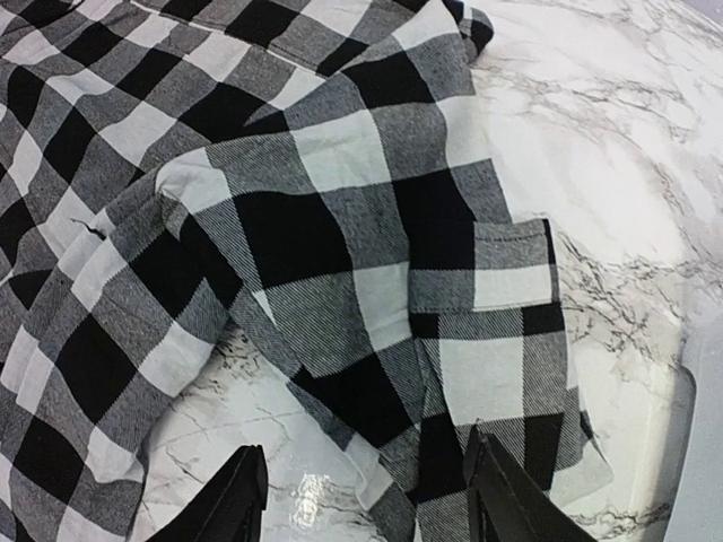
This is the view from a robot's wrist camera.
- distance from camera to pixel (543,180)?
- 20.3 cm.
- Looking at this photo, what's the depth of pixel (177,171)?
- 15.7 cm.
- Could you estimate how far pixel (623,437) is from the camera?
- 17.1 cm.
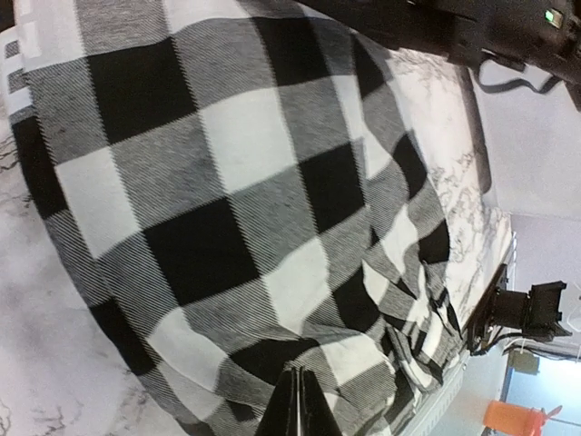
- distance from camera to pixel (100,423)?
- 10.4 cm.
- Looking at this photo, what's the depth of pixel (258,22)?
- 11.7 cm.
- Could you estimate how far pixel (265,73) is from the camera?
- 12.1 cm.
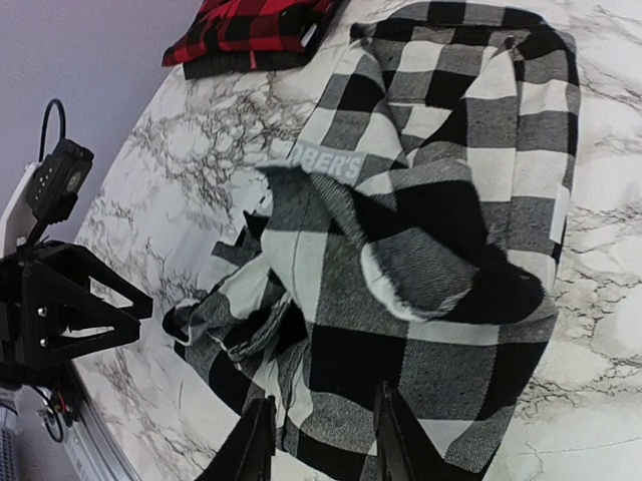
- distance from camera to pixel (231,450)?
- 6.3 cm.
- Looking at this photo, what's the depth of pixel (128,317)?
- 19.1 cm.
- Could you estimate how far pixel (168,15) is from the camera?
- 55.6 cm.
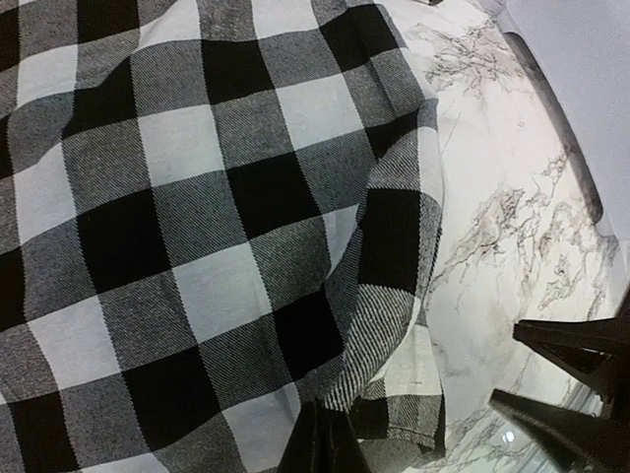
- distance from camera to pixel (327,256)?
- 17.1 cm.
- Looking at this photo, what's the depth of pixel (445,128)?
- 22.0 cm.
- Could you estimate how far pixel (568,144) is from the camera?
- 28.7 cm.
